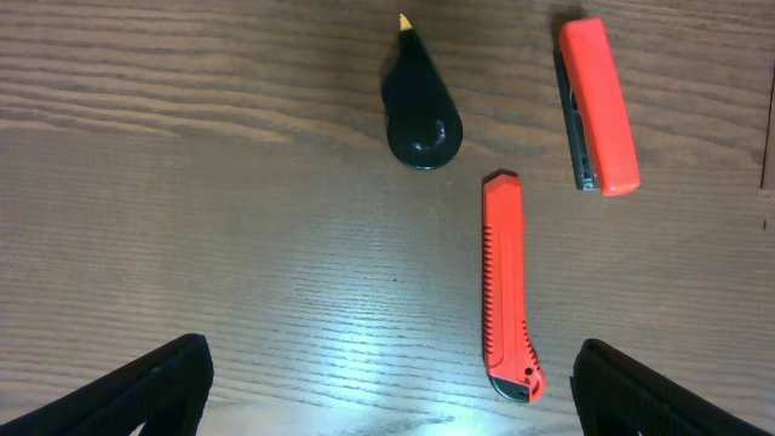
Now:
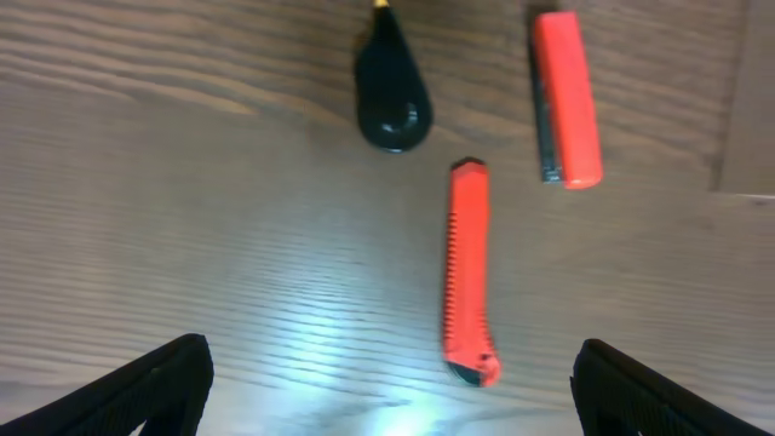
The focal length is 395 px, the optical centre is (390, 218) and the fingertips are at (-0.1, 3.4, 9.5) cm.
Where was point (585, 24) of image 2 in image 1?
[613, 28]
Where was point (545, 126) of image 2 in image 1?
[577, 134]
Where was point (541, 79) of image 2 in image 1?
[570, 87]
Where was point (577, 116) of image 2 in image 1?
[608, 122]
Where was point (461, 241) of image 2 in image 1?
[497, 254]
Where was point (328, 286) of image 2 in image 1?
[367, 304]
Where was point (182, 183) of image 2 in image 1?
[225, 211]
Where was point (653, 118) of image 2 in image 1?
[693, 116]
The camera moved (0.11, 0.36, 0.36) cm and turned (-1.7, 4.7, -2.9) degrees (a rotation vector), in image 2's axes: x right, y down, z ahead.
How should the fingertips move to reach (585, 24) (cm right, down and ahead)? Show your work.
Same point in image 1: (613, 28)
Lens distortion: small
With the camera's turn undone = (613, 28) rotated by (1.7, -4.7, 2.9) degrees = (584, 32)
Parallax in y = 32 - 24 = 8 px, too small to triangulate
Depth ≈ 25.6 cm
Right of the camera ≈ 12.8 cm
Down from the camera ≈ -12.7 cm
From the fingertips = (right, down, depth) - fingertips = (12.8, -12.7, 25.6) - (-0.1, 3.4, 9.5) = (12.9, -16.1, 16.1) cm
Between the fingers? no
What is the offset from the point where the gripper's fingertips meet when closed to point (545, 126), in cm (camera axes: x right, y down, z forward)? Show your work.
Same point in image 1: (577, 134)
Lens distortion: small
With the camera's turn undone = (577, 134) rotated by (1.7, -4.7, 2.9) degrees = (544, 133)
Parallax in y = 133 - 126 = 7 px, too small to triangulate
Depth ≈ 25.2 cm
Right of the camera = (x - centre x) * depth / focal length = (545 - 390) * 25.2 / 395 = 9.9 cm
Down from the camera = (y - centre y) * depth / focal length = (126 - 218) * 25.2 / 395 = -5.9 cm
From the fingertips = (right, down, depth) - fingertips = (9.9, -5.9, 25.2) - (-0.1, 3.4, 9.5) = (10.0, -9.3, 15.7) cm
Between the fingers? no
